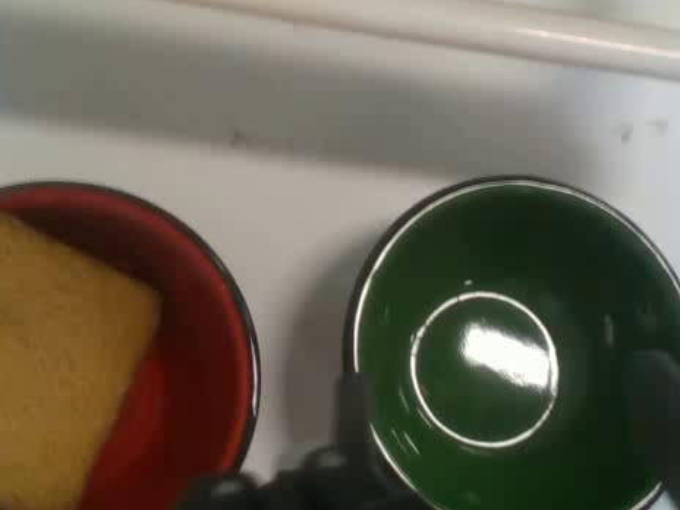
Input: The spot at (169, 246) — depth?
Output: 13.3 inches
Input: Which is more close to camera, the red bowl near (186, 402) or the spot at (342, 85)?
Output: the red bowl near (186, 402)
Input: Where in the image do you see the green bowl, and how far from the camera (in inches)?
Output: (516, 359), 17.0 inches
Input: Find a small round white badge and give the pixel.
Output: No small round white badge in view, so I can't say.
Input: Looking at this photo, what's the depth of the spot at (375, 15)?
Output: 12.9 inches
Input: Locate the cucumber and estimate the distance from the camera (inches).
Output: I'd need a view that shows the cucumber, and this one doesn't.
